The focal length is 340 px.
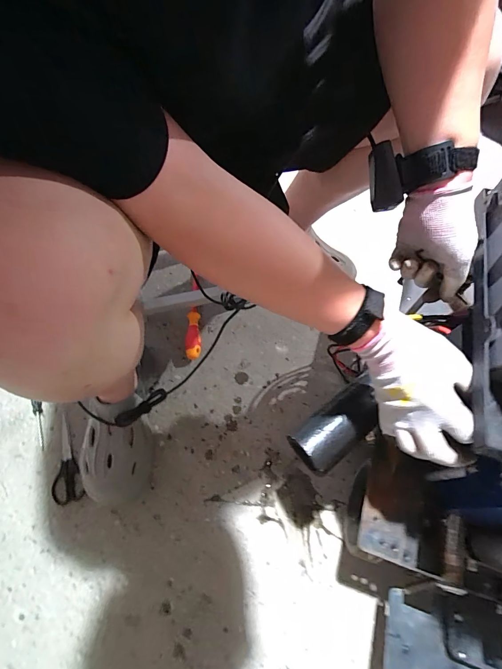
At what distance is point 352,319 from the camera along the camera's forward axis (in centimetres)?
34.0

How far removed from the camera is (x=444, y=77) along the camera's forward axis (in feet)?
1.06

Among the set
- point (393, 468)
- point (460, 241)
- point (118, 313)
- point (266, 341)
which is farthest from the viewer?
point (266, 341)

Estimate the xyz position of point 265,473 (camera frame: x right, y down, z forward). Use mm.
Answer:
(27, 260, 629)

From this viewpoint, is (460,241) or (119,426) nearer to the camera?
(460,241)

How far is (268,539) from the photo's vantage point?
579 millimetres

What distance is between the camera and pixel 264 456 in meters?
0.65

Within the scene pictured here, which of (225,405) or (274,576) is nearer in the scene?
(274,576)

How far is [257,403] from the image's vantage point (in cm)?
69.2

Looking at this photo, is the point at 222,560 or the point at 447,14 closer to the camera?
the point at 447,14

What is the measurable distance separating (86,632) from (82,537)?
0.13 meters

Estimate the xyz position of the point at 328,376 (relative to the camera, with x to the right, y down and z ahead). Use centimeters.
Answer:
(16.5, 9.0, 71.5)

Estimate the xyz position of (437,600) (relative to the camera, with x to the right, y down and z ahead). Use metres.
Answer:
(0.264, 0.376, 0.475)

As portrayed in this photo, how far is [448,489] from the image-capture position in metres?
0.43

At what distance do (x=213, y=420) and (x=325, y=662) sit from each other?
0.41m

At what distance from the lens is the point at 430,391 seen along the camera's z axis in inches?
12.93

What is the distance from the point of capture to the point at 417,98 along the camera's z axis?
344 millimetres

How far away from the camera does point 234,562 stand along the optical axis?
0.57 meters

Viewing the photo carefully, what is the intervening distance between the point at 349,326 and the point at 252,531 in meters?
0.43

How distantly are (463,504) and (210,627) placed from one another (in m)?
0.42

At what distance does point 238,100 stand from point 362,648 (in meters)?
0.79

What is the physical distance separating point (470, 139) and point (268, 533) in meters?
0.62

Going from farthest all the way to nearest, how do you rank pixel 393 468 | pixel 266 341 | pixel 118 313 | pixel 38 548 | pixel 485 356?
1. pixel 266 341
2. pixel 38 548
3. pixel 393 468
4. pixel 485 356
5. pixel 118 313
